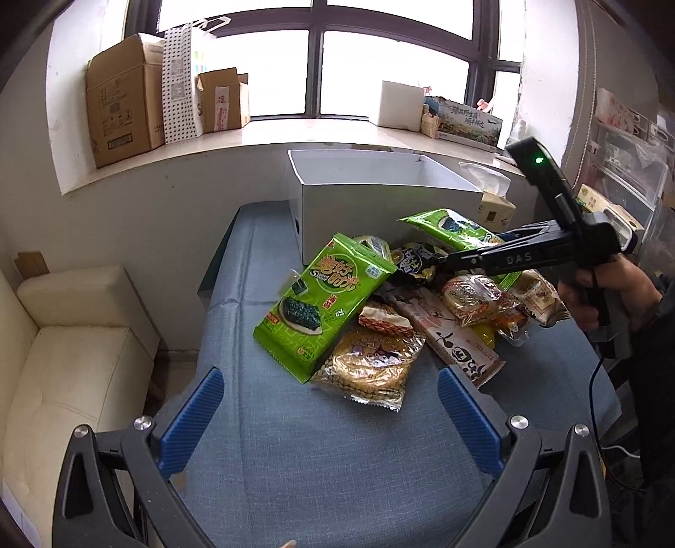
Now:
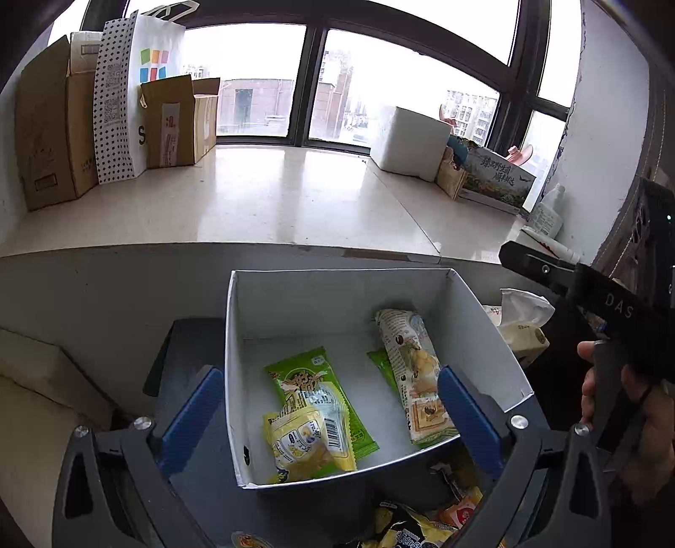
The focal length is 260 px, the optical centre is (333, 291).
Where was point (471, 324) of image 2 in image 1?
[439, 179]
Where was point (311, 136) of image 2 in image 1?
[322, 111]
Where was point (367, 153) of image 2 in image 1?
[366, 119]
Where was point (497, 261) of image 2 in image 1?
[460, 157]
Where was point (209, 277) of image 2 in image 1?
[271, 166]
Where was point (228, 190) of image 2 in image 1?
[274, 132]
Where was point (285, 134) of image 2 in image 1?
[302, 111]
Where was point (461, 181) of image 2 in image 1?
[437, 124]
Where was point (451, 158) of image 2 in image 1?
[428, 111]
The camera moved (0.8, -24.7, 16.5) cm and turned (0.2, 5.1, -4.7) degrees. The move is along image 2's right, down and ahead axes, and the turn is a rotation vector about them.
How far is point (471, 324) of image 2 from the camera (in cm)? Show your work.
In image 1: (439, 179)
Lens distortion: too large to triangulate
Depth by eye ~ 30.3 cm
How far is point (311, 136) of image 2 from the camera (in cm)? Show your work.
In image 1: (322, 111)
Lens distortion: too large to triangulate
Depth by eye ~ 70.6 cm
